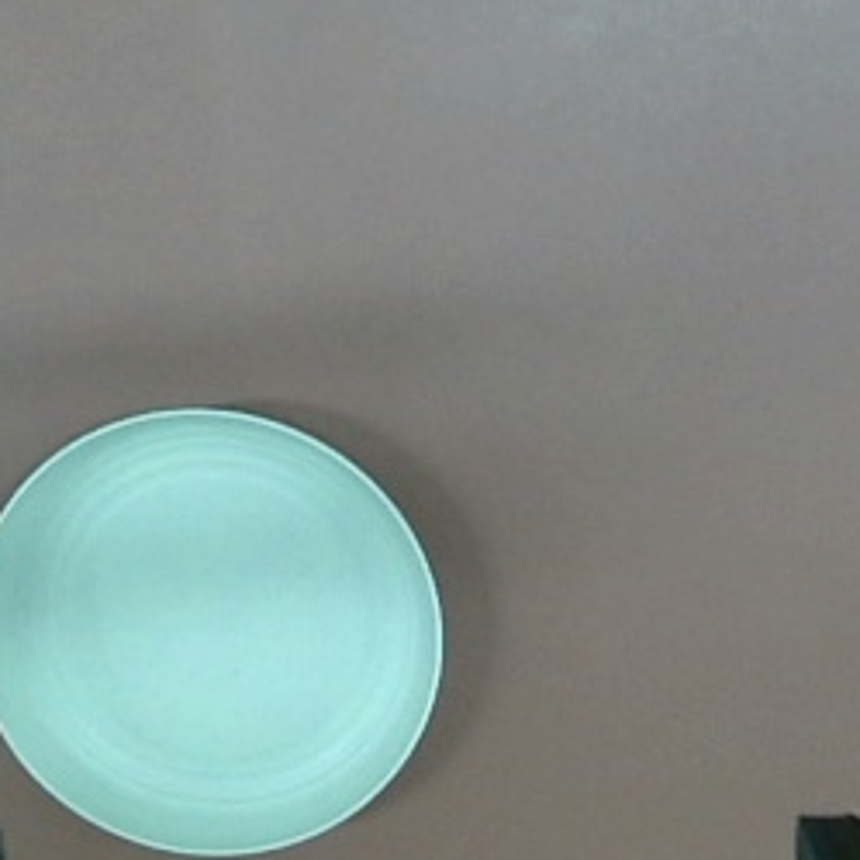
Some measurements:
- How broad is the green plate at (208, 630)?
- Roughly 8.9 inches.
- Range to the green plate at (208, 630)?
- Its depth is about 25.5 inches.
